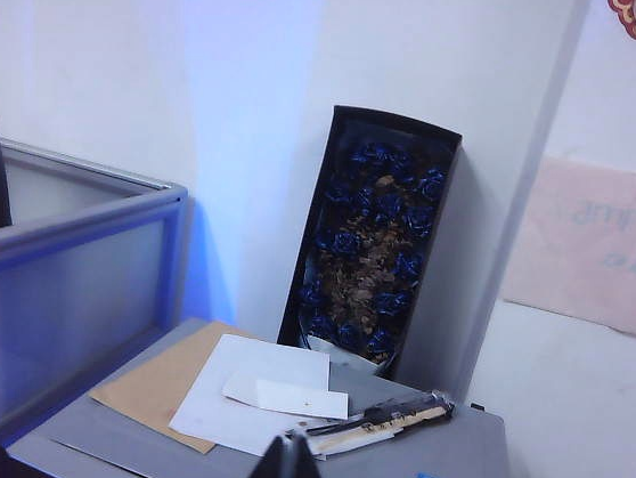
The flower box at (375, 237) is at a depth of 86.5 cm.
From the lens, the grey desk at (467, 459) is about 55.9 cm away.
Seen from the camera, point (288, 277) lies at a depth of 102.4 cm.
Taking depth into account, the grey desk at (467, 459) and point (249, 237) are 60.7 cm apart.
Judging by eye, point (236, 186) is 101.3 cm from the camera.
The camera's distance to point (331, 414) comes out to 57.1 cm.
The camera sees point (241, 323) at a depth of 108.0 cm.
